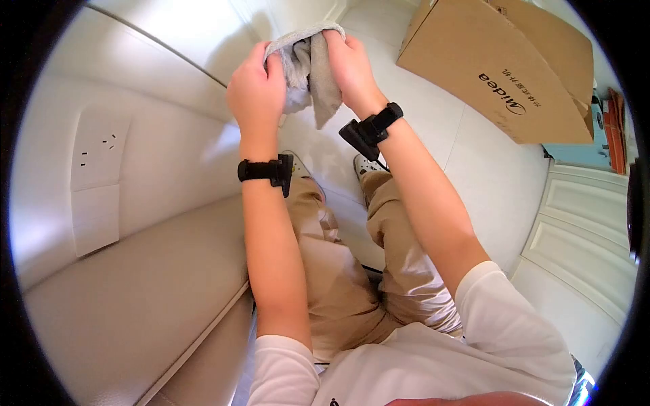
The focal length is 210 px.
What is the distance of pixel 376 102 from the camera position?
9.06 inches

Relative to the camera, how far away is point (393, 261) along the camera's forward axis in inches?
14.70

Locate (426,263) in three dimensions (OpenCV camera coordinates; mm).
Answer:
(174, 92, 323)

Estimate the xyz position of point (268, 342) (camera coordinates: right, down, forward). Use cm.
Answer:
(-7.8, 17.9, 23.2)

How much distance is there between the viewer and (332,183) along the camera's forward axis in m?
1.367

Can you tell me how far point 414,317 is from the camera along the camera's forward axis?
1.276 ft

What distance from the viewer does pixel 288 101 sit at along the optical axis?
29.3 cm

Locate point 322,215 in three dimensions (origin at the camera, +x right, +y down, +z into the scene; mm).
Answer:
(-8, 11, 409)

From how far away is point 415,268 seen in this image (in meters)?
0.338

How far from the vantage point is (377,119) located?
0.788 feet

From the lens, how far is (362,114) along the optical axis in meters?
0.248

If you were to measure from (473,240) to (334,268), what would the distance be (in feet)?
0.768

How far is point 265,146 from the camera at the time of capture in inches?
9.76
